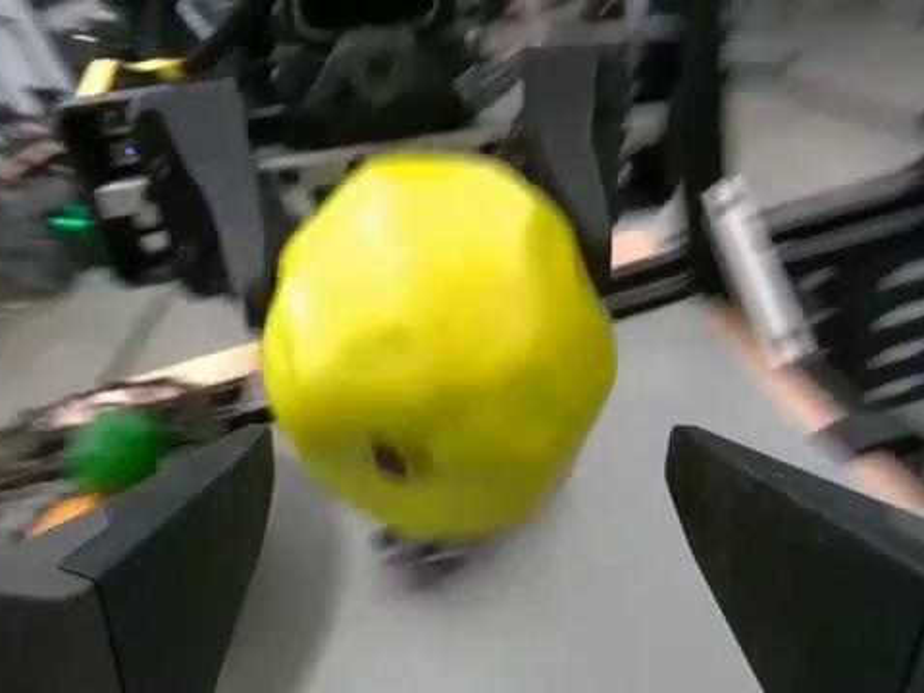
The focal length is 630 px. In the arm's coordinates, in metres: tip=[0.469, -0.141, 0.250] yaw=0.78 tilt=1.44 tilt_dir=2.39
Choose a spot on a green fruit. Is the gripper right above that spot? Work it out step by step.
Green fruit: at (118, 449)
Going straight down, the gripper lands at: (464, 461)
Error right in the picture ~ -0.269 m
Error up in the picture ~ 0.274 m
Picture right, in the arm's axes = (cos(yaw), sin(yaw)) = (cos(0.78), sin(0.78)) = (0.711, 0.703)
Picture up, in the arm's axes = (-sin(yaw), cos(yaw)) = (-0.703, 0.711)
Move = error right * picture right + error up * picture up = -0.269 * (0.711, 0.703) + 0.274 * (-0.703, 0.711) = (-0.384, 0.006) m
Target = tip + move = (0.469, -0.141) + (-0.384, 0.006) = (0.085, -0.135) m
Distance to move = sqrt((-0.384)**2 + 0.006**2) = 0.384 m
Lined up (within 0.02 m)? 0.384 >= 0.02, so no
